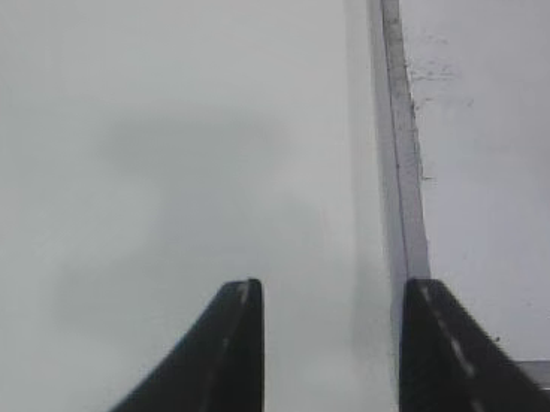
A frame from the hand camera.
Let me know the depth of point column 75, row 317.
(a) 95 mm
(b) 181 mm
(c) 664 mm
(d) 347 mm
d
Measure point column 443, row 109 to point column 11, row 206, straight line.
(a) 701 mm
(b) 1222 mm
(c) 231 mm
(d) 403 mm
c
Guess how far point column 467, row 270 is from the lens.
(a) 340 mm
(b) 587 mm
a
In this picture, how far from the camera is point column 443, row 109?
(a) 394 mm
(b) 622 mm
a
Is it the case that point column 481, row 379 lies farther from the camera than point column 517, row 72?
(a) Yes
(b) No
b
